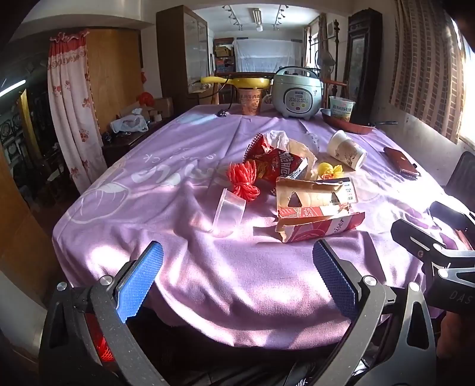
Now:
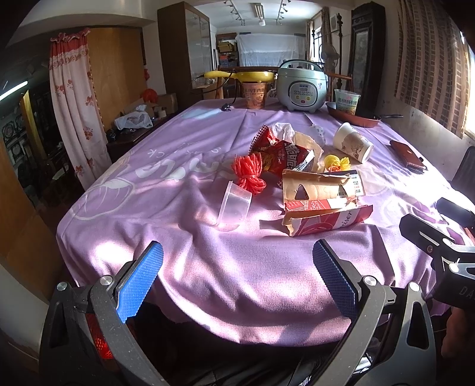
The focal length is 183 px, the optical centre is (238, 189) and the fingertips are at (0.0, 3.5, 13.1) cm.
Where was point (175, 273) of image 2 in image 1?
[171, 278]
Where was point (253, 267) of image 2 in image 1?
[246, 273]
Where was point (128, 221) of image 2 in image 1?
[124, 225]
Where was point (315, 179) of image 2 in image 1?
[308, 187]
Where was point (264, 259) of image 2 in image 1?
[257, 265]
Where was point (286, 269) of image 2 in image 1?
[279, 274]
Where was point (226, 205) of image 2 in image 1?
[220, 212]
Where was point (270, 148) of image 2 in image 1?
[264, 156]
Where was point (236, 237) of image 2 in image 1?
[231, 243]
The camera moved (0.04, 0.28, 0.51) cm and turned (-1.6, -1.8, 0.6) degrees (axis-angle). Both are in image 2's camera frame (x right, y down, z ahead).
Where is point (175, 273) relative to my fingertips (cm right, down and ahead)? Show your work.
In image 1: (171, 278)
Lens distortion: too large to triangulate
Estimated depth ≈ 16.7 cm
Right of the camera ≈ -6.5 cm
Down from the camera ≈ 8.6 cm
From the fingertips = (right, down, depth) - fingertips = (-6.5, 8.6, 16.7) - (0.0, 3.5, 13.1) = (-6.5, 5.1, 3.6) cm
Between the fingers? no
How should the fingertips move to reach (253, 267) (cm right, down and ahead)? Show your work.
In image 1: (246, 273)
Lens distortion: small
Corrected for the turn = (246, 273) rotated by (1.6, 1.8, -0.6) degrees = (252, 267)
Parallax in x = 252 - 253 = -1 px, too small to triangulate
Estimated depth ≈ 17.4 cm
Right of the camera ≈ 1.5 cm
Down from the camera ≈ 7.9 cm
From the fingertips = (right, down, depth) - fingertips = (1.5, 7.9, 17.4) - (0.0, 3.5, 13.1) = (1.5, 4.4, 4.3) cm
Between the fingers? no
